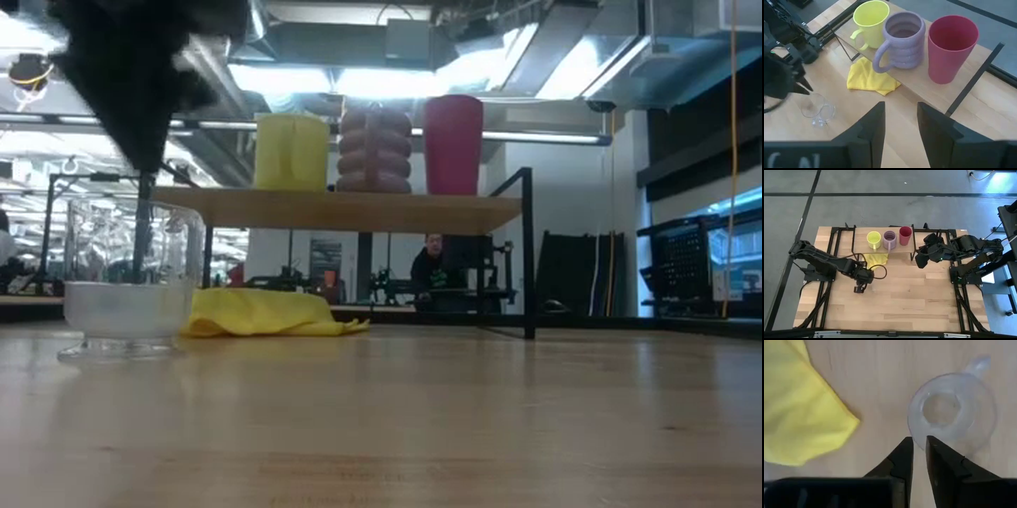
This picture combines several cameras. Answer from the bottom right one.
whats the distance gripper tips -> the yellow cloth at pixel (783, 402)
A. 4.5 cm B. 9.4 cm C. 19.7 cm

C. 19.7 cm

